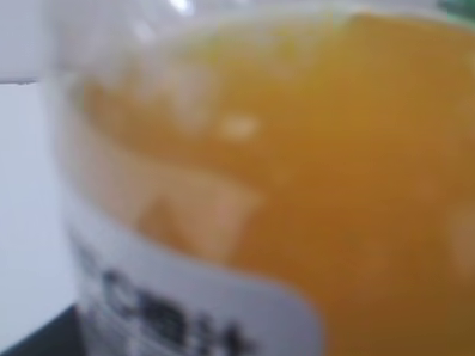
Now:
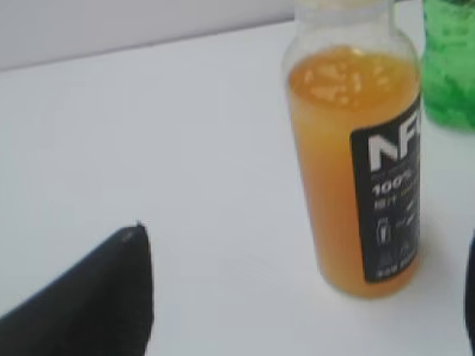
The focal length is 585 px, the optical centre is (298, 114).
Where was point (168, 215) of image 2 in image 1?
out of view
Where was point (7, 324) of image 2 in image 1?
on the gripper
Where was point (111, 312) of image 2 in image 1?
on the gripper
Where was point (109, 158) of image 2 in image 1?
out of view
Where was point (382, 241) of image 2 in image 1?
out of view
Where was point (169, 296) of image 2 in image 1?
out of view
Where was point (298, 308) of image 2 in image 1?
out of view
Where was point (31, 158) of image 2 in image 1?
out of view
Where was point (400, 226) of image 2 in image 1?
out of view
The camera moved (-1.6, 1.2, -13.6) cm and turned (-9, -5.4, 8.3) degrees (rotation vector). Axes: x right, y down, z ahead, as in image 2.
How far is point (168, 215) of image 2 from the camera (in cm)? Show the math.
Same point in image 1: out of view, so can't triangulate
Depth by eye ≈ 33.5 cm
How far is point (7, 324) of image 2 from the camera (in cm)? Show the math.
Same point in image 1: it moves with the camera, so can't triangulate
Depth by eye ≈ 8.2 cm
